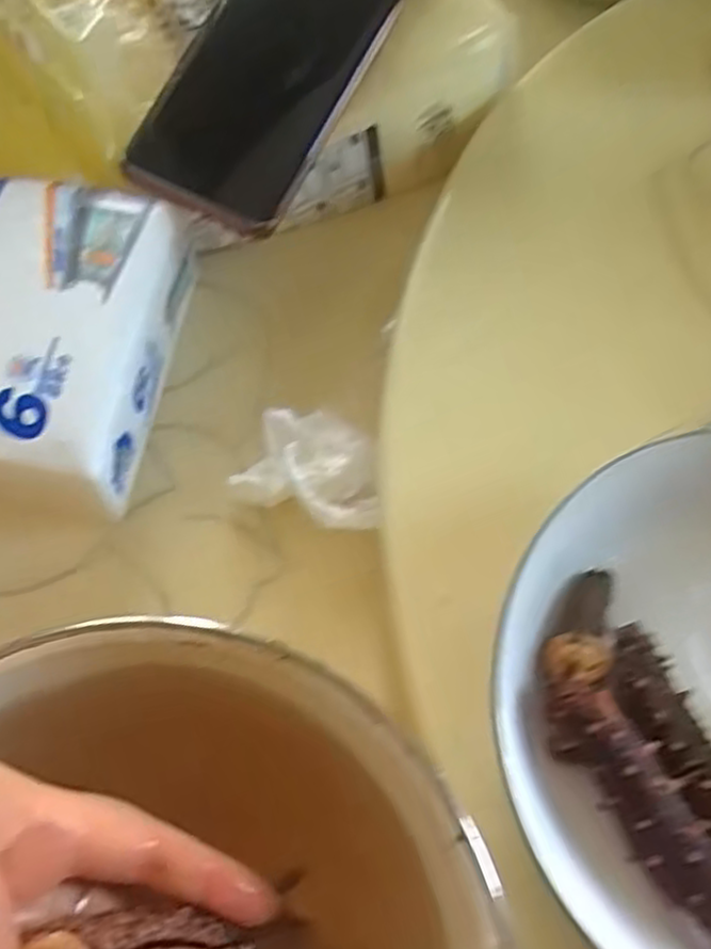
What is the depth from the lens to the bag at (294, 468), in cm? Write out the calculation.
Edge pixels: (227, 481), (376, 480)
True size parallel to the image plane ≈ 6.3 cm
Apparent size = √((376 - 227)² + (481 - 480)²) = 149 px
Focal length ≈ 770 px
Depth = focal length · true size / apparent size = 770 · 6.3 / 149 = 32.6 cm
